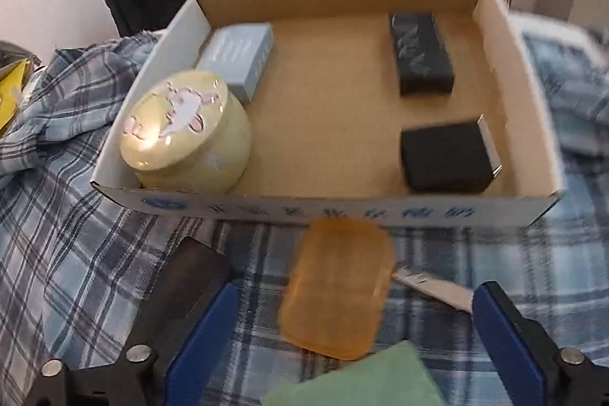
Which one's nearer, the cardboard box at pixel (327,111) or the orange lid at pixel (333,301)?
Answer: The orange lid.
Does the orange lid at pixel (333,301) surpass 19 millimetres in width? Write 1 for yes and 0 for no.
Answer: 1
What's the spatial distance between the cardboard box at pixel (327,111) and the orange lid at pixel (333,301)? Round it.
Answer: 12 centimetres.
